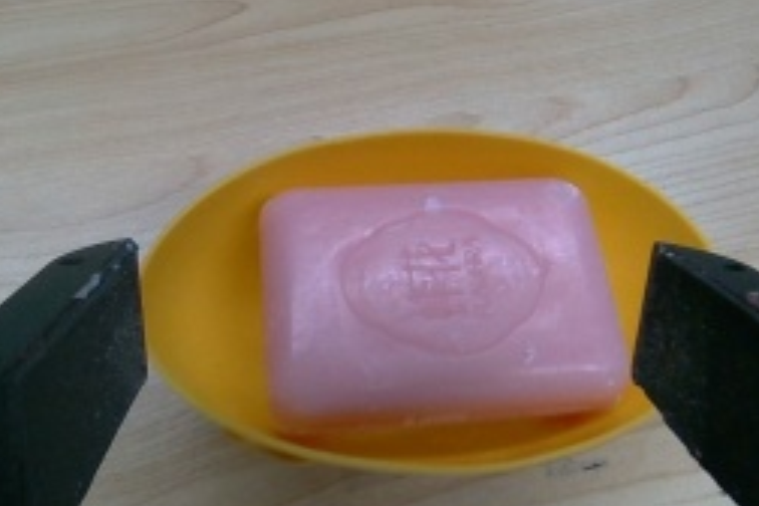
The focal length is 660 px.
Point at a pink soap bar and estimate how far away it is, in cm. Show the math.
Pixel: (438, 293)
Endpoints: (267, 311), (609, 293)
Apparent size = sqrt((609 - 267)^2 + (311 - 293)^2) = 342 px
Real size: about 7.3 cm
Depth = focal length * real size / apparent size = 660 * 7.3 / 342 = 14.1 cm
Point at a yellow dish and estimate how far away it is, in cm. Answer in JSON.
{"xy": [203, 275], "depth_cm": 14.9}
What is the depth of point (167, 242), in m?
0.145
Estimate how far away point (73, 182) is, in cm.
20.1
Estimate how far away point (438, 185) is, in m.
0.149
